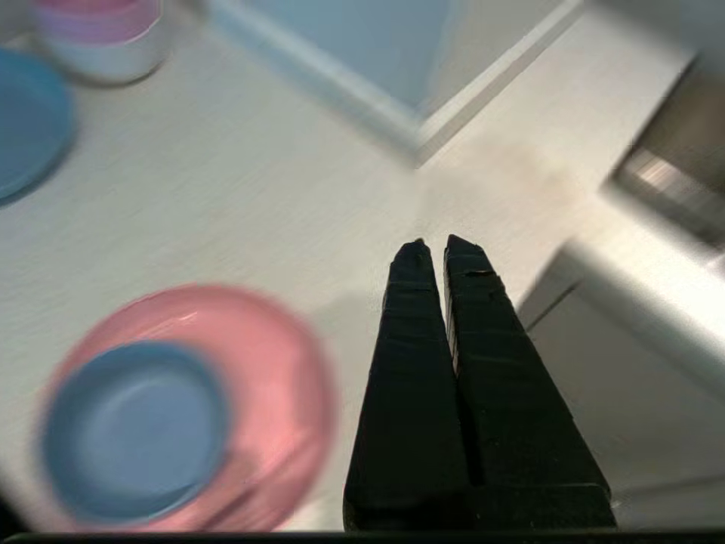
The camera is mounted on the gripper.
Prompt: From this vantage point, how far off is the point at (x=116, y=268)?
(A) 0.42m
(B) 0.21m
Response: A

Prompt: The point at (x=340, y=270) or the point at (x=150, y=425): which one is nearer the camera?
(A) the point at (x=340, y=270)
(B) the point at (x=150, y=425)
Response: B

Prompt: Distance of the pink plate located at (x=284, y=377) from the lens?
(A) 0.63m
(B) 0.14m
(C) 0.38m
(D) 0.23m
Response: C

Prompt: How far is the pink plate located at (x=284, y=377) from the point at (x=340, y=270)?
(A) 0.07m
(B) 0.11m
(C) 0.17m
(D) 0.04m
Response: B

